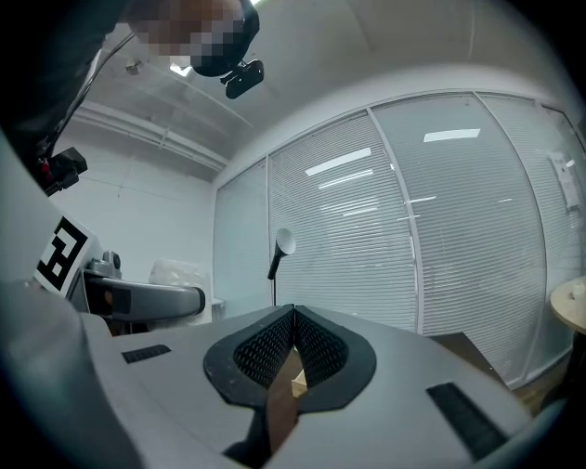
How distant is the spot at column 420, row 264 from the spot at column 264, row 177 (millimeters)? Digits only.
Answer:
1461
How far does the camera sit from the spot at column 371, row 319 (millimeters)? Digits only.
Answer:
694
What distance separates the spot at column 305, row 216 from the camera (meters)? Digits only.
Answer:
1.051
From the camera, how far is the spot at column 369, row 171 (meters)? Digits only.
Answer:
0.824
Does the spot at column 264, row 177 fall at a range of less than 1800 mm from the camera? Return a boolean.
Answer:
true
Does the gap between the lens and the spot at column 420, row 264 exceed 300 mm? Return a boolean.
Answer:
true
